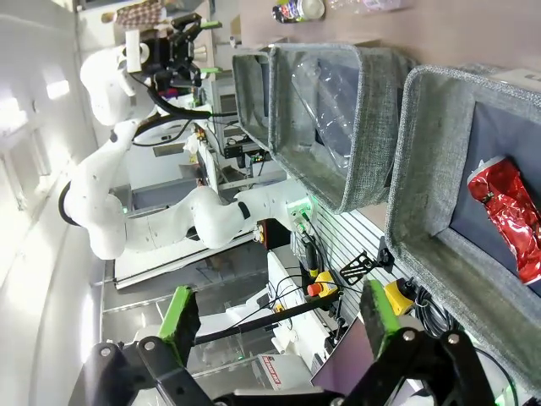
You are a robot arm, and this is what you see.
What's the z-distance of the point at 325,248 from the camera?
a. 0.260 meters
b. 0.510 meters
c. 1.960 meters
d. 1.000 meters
d. 1.000 meters
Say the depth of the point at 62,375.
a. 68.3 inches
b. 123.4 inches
a. 68.3 inches
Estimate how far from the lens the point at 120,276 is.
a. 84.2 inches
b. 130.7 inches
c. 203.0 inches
b. 130.7 inches
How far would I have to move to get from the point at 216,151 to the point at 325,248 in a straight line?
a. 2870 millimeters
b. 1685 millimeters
b. 1685 millimeters
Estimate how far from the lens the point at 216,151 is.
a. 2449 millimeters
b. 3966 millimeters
a. 2449 millimeters
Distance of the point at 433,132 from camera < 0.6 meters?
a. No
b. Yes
b. Yes
